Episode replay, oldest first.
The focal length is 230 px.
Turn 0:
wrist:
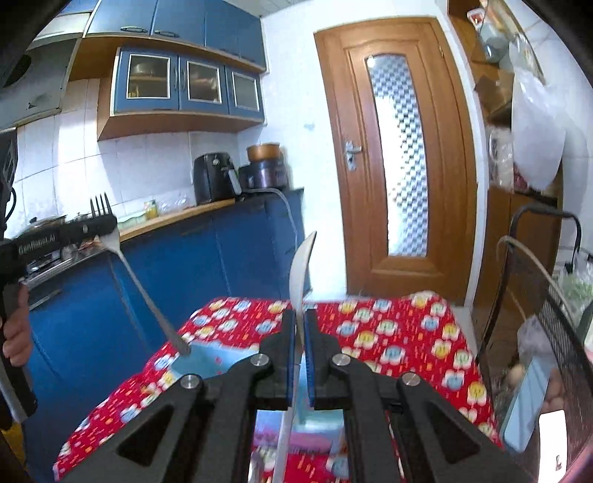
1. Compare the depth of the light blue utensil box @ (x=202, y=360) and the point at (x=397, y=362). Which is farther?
The point at (x=397, y=362)
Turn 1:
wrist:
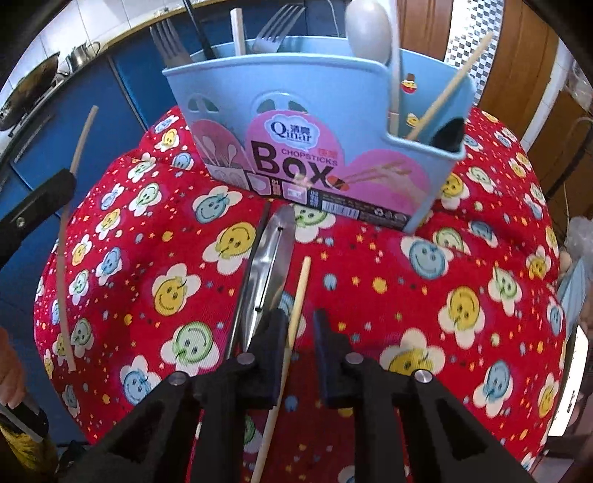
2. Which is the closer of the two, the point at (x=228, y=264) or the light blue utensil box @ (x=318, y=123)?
The light blue utensil box @ (x=318, y=123)
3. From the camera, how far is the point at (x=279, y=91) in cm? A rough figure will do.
9 centimetres
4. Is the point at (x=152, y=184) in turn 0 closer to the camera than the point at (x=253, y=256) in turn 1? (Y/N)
N
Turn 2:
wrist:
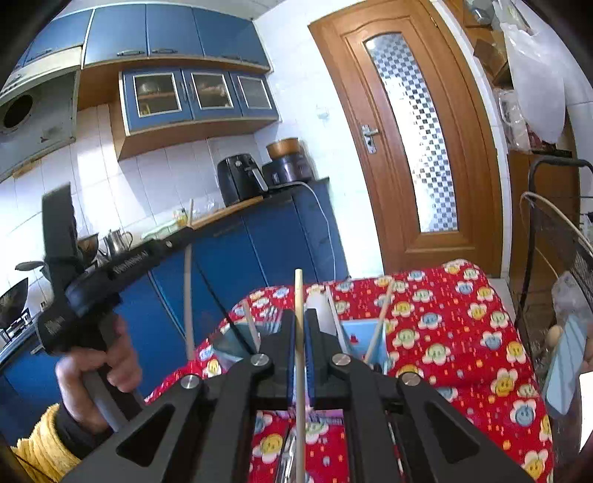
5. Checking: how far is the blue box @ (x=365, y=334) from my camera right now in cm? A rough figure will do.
22 centimetres
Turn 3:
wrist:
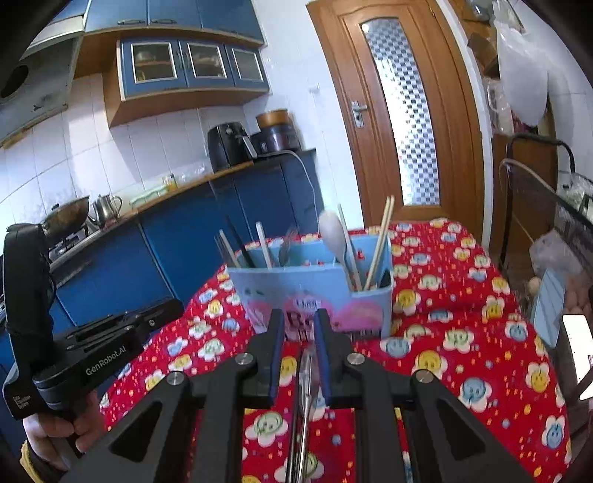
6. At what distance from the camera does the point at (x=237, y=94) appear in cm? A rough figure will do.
122 centimetres
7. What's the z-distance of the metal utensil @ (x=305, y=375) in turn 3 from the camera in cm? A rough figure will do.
22 centimetres
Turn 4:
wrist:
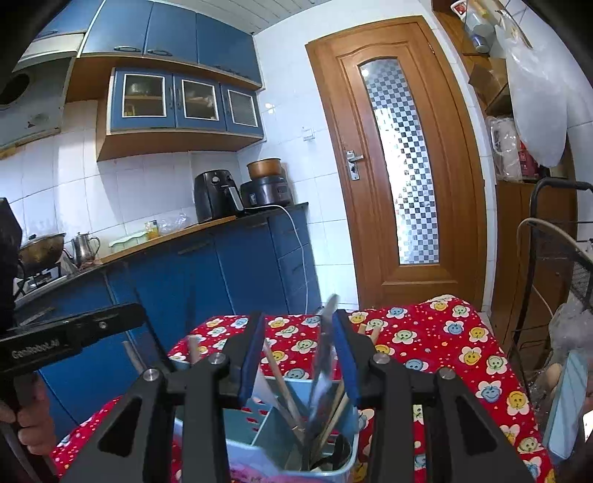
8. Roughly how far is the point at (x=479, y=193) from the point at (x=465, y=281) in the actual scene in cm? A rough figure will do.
52 centimetres
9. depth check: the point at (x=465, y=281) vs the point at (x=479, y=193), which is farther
The point at (x=465, y=281)
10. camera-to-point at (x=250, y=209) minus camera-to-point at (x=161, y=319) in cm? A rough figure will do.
62 centimetres
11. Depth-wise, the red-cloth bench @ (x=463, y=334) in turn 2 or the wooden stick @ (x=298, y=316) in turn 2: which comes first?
The wooden stick
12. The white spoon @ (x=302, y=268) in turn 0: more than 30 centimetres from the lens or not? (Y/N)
N
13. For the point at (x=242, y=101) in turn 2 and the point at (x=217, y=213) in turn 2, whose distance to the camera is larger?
The point at (x=242, y=101) in turn 2
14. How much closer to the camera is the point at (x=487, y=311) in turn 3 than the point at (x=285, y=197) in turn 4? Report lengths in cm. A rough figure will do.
116 centimetres
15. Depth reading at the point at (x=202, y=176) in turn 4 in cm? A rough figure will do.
109 centimetres
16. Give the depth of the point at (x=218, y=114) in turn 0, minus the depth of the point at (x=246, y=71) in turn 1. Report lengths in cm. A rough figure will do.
98 centimetres
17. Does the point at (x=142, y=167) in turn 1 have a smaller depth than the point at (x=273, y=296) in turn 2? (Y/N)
Y
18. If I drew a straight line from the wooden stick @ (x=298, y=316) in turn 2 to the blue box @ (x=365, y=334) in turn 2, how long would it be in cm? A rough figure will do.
13 centimetres
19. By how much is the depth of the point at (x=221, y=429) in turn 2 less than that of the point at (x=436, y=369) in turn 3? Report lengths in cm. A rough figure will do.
13 centimetres
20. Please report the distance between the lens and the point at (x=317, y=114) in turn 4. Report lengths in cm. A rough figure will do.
124 centimetres
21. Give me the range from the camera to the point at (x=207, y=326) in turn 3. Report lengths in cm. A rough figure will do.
34 centimetres
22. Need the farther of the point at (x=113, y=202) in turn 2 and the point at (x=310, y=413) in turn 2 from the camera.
The point at (x=113, y=202) in turn 2
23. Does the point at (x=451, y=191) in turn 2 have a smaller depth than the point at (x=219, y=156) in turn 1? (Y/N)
N
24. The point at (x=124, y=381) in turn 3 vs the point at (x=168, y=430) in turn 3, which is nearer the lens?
The point at (x=168, y=430) in turn 3
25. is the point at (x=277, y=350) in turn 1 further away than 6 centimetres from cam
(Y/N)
Y
